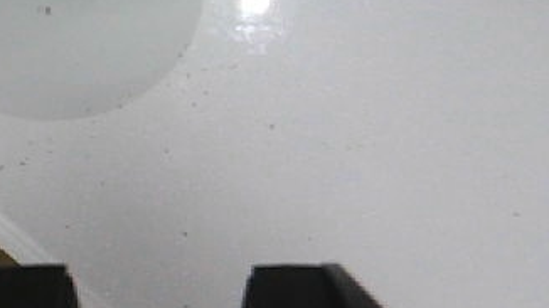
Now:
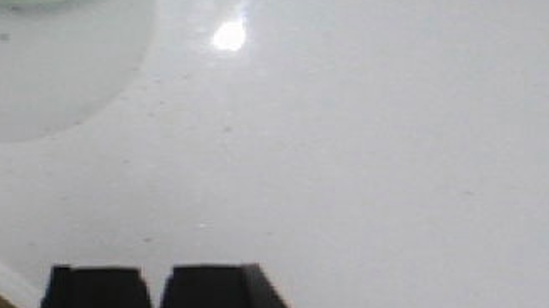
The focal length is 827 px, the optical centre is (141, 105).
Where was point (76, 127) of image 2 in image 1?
[114, 109]
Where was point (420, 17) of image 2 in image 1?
[471, 20]
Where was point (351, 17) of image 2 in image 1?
[400, 15]
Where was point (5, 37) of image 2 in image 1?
[48, 12]
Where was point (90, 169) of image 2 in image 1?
[125, 154]
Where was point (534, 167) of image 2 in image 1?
out of view
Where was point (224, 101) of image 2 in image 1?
[265, 94]
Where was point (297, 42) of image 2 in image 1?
[343, 38]
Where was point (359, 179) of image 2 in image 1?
[396, 184]
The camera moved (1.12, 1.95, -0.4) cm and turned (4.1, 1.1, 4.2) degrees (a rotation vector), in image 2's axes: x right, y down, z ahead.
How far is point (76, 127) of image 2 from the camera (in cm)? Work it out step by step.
In image 1: (114, 109)
Lens distortion: small
Without the rotation = (114, 109) rotated by (-4.1, -1.1, -4.2) degrees = (101, 171)
Shift in y = 171 - 127 = 44 px
Pixels from centre = 171 - 105 = 66 px
Depth = (focal length * move down - pixels from centre * move ahead) / shift = (827 * 1.95 - 66 * (-0.4)) / 44 = (1612.65 - (-26.4)) / 44 = 1639.05 / 44 = 37.3 cm
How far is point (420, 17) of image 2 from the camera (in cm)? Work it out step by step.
In image 1: (471, 20)
Lens distortion: small
Without the rotation = (471, 20) rotated by (-4.1, -1.1, -4.2) degrees = (446, 57)
Shift in y = 57 - 17 = 40 px
Pixels from centre = 57 - 105 = -48 px
Depth = (focal length * move down - pixels from centre * move ahead) / shift = (827 * 1.95 - (-48) * (-0.4)) / 40 = (1612.65 - 19.2) / 40 = 1593.45 / 40 = 39.8 cm
